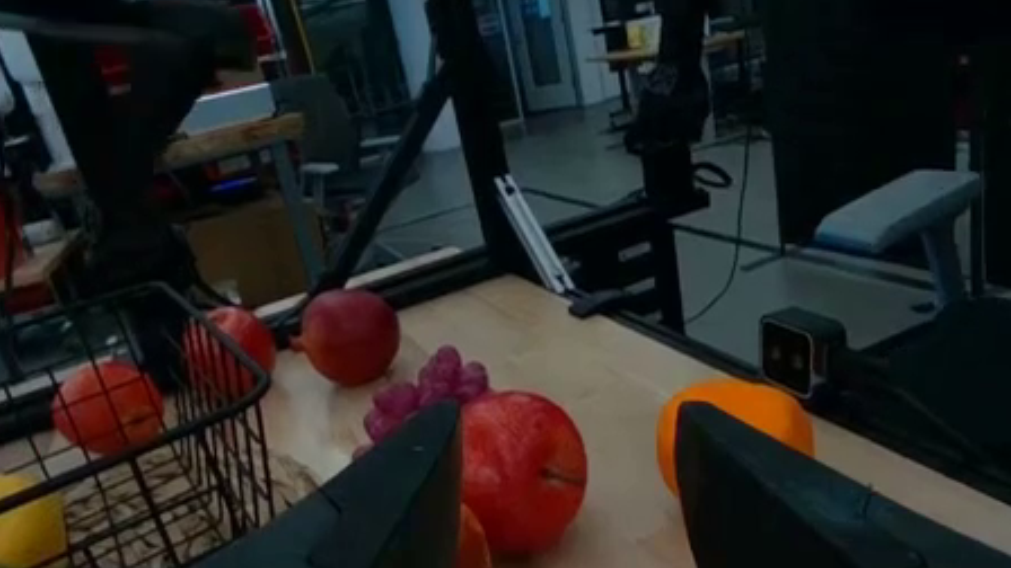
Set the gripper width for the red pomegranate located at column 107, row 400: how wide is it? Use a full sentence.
The breadth of the red pomegranate located at column 107, row 400 is about 84 millimeters.

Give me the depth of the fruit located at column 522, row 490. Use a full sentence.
The depth of the fruit located at column 522, row 490 is 354 millimeters.

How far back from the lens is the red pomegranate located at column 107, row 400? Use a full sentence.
In this image, the depth of the red pomegranate located at column 107, row 400 is roughly 563 millimeters.

